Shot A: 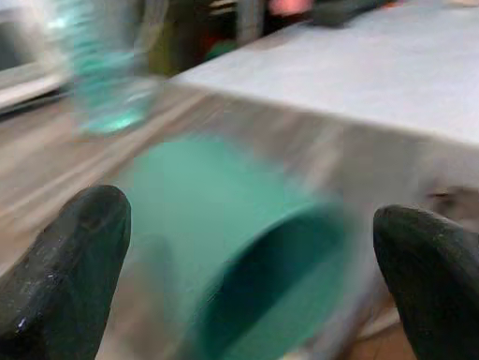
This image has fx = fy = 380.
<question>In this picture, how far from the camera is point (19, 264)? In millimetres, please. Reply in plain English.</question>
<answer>The distance between the lens and point (19, 264) is 63 millimeters.</answer>
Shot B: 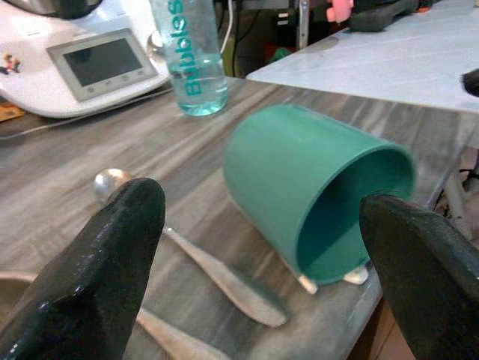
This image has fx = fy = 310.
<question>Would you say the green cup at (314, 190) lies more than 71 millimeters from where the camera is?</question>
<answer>Yes</answer>
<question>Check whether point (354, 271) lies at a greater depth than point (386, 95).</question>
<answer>No</answer>
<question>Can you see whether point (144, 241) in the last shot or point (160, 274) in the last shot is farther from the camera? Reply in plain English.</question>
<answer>Comparing point (160, 274) in the last shot and point (144, 241) in the last shot, the more distant object is point (160, 274) in the last shot.</answer>
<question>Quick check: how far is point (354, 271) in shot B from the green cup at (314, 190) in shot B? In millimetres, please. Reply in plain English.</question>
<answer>distance from point (354, 271) in shot B to the green cup at (314, 190) in shot B is roughly 74 millimeters</answer>
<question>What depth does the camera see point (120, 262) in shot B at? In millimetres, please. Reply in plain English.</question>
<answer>Point (120, 262) in shot B is at a depth of 67 millimeters.</answer>
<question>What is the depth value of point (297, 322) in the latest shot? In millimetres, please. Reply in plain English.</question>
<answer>The depth of point (297, 322) in the latest shot is 156 millimeters.</answer>
